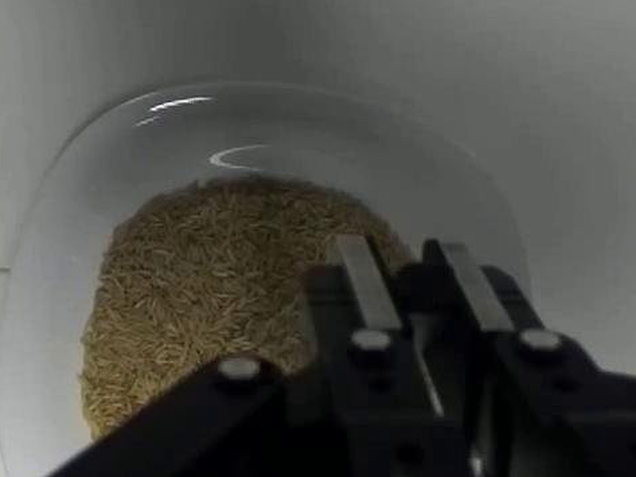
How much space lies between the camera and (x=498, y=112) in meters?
0.426

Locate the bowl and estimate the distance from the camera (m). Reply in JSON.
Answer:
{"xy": [254, 128], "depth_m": 0.418}

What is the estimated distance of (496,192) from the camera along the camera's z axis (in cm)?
42.1

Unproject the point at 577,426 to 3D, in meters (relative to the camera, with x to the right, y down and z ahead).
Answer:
(0.028, 0.021, 0.107)

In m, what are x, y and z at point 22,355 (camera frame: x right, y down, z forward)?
(-0.130, 0.051, 0.395)

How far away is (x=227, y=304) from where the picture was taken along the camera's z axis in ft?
1.283

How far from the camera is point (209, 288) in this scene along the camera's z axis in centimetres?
39.1

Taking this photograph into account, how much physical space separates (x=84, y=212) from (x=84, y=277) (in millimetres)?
29

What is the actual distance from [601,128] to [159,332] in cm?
21.8

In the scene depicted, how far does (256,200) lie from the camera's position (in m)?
0.401

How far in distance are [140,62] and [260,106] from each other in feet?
0.195

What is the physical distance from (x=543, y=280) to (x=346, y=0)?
6.11 inches

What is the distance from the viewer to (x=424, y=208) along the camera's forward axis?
1.372 ft

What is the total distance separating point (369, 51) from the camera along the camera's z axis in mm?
426

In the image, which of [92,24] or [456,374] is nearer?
[456,374]

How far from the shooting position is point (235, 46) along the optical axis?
42.2 cm

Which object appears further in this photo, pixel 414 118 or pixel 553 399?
pixel 414 118

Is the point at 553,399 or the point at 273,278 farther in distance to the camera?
the point at 273,278
